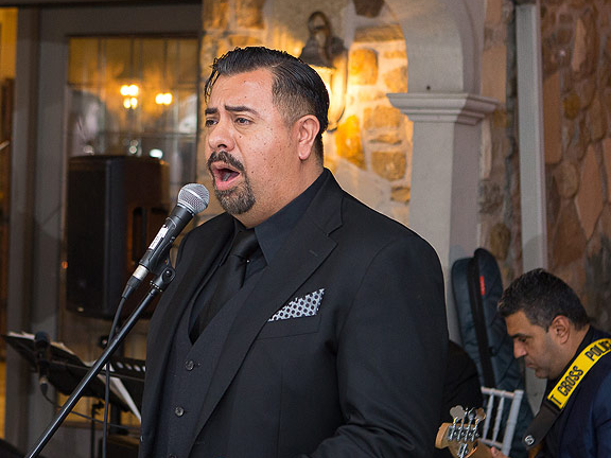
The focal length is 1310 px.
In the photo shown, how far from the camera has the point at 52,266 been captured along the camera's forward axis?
19.0ft

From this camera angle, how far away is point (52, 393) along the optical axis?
226 inches

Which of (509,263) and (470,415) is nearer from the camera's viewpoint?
(470,415)

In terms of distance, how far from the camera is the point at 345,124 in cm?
515

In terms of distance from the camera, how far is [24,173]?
5814 millimetres

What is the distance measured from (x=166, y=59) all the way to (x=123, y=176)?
97 cm

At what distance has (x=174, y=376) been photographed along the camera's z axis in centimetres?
209

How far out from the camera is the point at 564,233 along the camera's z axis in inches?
221

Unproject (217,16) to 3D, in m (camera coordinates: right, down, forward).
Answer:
(-0.36, -0.88, 5.40)

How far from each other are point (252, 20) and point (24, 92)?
118 centimetres

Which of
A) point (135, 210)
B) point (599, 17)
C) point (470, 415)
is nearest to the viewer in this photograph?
point (470, 415)

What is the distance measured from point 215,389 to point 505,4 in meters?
3.53

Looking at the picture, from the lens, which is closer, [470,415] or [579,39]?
[470,415]

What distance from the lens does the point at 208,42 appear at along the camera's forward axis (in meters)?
5.42

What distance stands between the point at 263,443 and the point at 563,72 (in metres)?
3.95

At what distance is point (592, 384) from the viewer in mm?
3199

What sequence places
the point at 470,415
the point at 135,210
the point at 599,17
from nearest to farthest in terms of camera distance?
the point at 470,415, the point at 135,210, the point at 599,17

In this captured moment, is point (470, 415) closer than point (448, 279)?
Yes

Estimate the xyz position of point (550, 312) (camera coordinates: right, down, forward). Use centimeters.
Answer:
(62, 21, 334)

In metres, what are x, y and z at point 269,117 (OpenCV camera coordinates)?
(-0.06, -0.18, 2.06)

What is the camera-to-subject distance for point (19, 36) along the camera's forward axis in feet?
19.2

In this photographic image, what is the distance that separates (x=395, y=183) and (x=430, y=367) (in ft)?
10.3

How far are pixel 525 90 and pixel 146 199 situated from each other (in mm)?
1556
